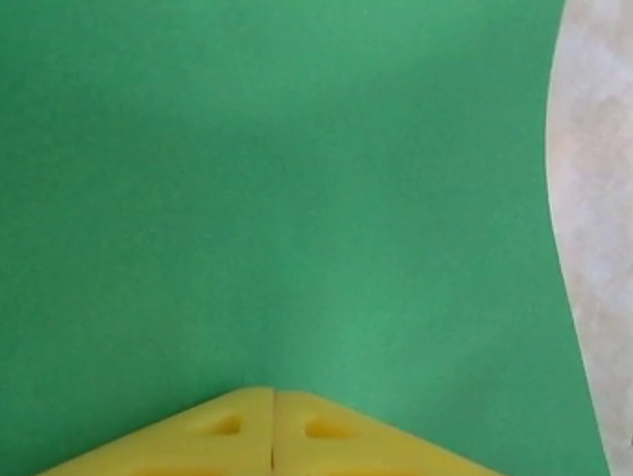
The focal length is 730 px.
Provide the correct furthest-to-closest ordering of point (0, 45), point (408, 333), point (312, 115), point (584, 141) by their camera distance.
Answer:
1. point (584, 141)
2. point (408, 333)
3. point (312, 115)
4. point (0, 45)

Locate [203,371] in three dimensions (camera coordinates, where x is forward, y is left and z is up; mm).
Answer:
(90, 14, -16)

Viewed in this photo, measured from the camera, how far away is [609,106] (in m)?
0.141

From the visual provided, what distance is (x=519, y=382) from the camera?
0.447ft

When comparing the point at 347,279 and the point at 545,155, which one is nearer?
the point at 347,279

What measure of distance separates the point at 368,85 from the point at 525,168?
0.133 feet

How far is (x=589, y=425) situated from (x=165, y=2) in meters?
0.125

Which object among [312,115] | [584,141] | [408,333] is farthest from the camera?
[584,141]

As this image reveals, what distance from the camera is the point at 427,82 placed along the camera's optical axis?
4.12 inches

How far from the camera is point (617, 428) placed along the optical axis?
169 millimetres

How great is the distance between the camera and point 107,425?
0.271ft

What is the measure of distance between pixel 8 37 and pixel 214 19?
23mm

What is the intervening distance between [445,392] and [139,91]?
7.3 centimetres

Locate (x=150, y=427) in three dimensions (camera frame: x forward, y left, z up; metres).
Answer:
(0.081, 0.018, -0.021)

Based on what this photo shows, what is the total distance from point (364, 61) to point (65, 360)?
0.053 m

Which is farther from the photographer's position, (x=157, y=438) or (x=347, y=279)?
(x=347, y=279)

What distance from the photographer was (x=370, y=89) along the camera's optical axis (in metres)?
0.098

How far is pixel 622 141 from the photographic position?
147mm

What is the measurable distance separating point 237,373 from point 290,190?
2.4cm

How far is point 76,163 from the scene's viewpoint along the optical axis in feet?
0.240

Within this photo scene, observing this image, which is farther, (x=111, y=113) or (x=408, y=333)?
(x=408, y=333)

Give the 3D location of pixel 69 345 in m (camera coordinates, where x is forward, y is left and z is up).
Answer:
(0.078, 0.027, -0.012)

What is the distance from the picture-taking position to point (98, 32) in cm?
7.1
